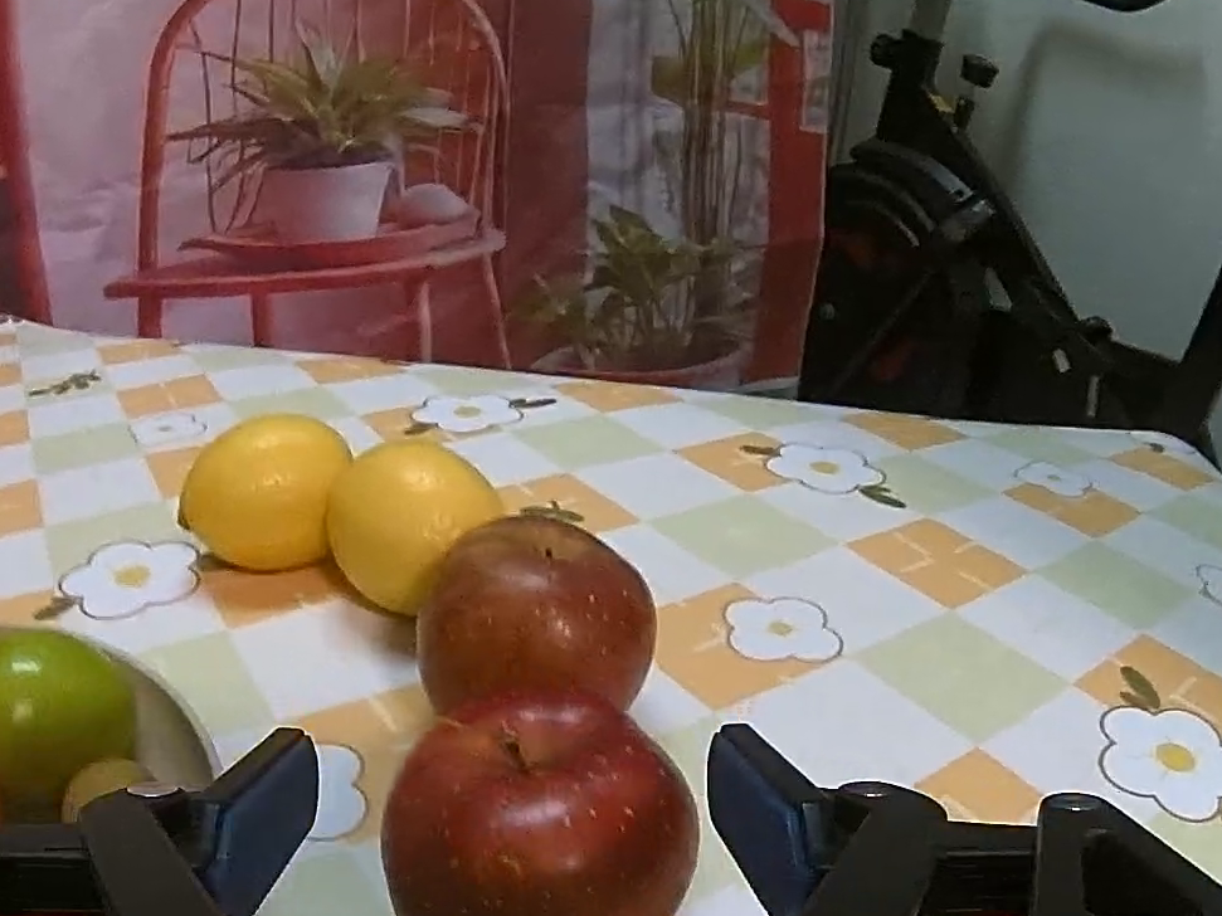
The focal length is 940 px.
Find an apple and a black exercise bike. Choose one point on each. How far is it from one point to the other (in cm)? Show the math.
Apple: pixel (539, 833), depth ≈ 15.4 cm
Black exercise bike: pixel (944, 311), depth ≈ 121.0 cm
Gap in the image plane ≈ 70.2 cm
Depth gap = 121.0 - 15.4 = 105.6 cm
Straight-line distance = sqrt(gap in the image plane^2 + depth gap^2) = sqrt(70.2^2 + 105.6^2) = 126.8 cm
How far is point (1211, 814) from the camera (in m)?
0.209
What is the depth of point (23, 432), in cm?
46.5
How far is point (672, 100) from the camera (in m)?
1.104
